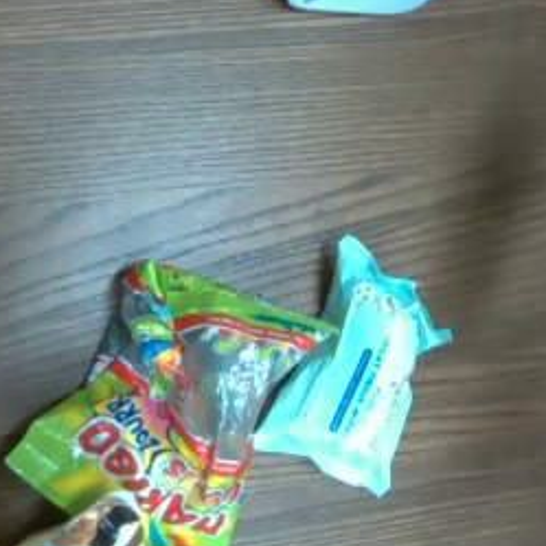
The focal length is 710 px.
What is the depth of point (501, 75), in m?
0.46
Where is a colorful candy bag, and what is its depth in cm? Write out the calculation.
Location: (148, 433)
Edges: (127, 490), (221, 286)
Size in the image = √((221 - 127)² + (490 - 286)²) = 225 px
Actual size ≈ 11.7 cm
Depth = focal length × actual size / size in the image = 710 × 11.7 / 225 = 36.9 cm
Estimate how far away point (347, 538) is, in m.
0.43
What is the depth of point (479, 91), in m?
0.46
